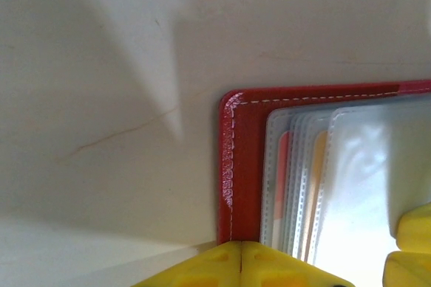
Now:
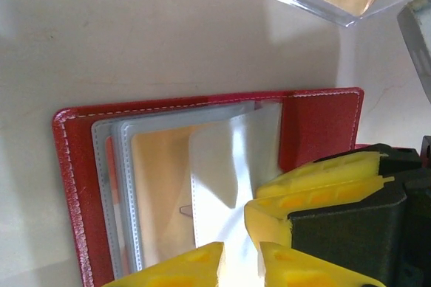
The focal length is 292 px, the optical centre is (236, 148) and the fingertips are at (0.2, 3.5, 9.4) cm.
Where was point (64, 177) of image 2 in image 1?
[223, 178]
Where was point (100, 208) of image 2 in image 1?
[257, 222]
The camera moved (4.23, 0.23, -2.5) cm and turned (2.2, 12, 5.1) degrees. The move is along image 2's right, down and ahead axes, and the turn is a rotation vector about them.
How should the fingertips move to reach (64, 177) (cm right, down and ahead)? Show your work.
In image 1: (223, 178)
Lens distortion: small
With the camera's turn undone = (223, 178) rotated by (-2.2, -12, -5.1) degrees = (163, 194)
Disparity in x = 163 − 64 = 99 px
Pixels from centre = 163 − 236 = -73 px
Depth = (focal length × move right − pixels from centre × move ahead) ÷ disparity = (292 × 4.23 − (-73) × (-2.5)) ÷ 99 = (1235.16 − 182.5) ÷ 99 = 1052.66 ÷ 99 = 10.6 cm
Right of the camera = (x − centre x) × depth ÷ focal length = (64 − 236) × 10.6 ÷ 292 = -6.2 cm
Down from the camera = (y − centre y) × depth ÷ focal length = (177 − 148) × 10.6 ÷ 292 = 1.1 cm
Offset = (right, down, depth) − fingertips = (-6.2, 1.1, 10.6) − (0.2, 3.5, 9.4) = (-6.4, -2.4, 1.2) cm
Between the fingers? no
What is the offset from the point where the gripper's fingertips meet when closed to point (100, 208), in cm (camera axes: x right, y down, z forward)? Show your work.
In image 1: (257, 222)
Lens distortion: small
With the camera's turn undone = (257, 222) rotated by (-2.2, -12, -5.1) degrees = (203, 235)
Disparity in x = 203 − 100 = 103 px
Pixels from centre = 203 − 236 = -33 px
Depth = (focal length × move right − pixels from centre × move ahead) ÷ disparity = (292 × 4.23 − (-33) × (-2.5)) ÷ 103 = (1235.16 − 82.5) ÷ 103 = 1152.66 ÷ 103 = 11.2 cm
Right of the camera = (x − centre x) × depth ÷ focal length = (100 − 236) × 11.2 ÷ 292 = -5.2 cm
Down from the camera = (y − centre y) × depth ÷ focal length = (208 − 148) × 11.2 ÷ 292 = 2.3 cm
Offset = (right, down, depth) − fingertips = (-5.2, 2.3, 11.2) − (0.2, 3.5, 9.4) = (-5.4, -1.2, 1.8) cm
Between the fingers? no
